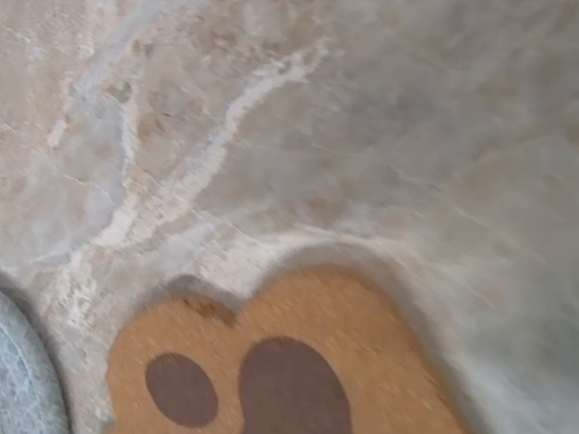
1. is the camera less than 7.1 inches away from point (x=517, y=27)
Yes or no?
yes
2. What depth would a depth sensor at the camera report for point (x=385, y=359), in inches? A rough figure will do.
around 5 inches
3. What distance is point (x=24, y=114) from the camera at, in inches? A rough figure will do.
around 7 inches
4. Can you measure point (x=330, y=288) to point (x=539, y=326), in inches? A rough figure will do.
around 2 inches
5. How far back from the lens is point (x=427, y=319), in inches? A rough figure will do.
around 5 inches
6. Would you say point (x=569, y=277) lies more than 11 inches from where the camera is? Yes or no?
no
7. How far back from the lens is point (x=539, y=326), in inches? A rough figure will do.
around 5 inches
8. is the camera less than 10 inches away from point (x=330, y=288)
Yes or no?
yes
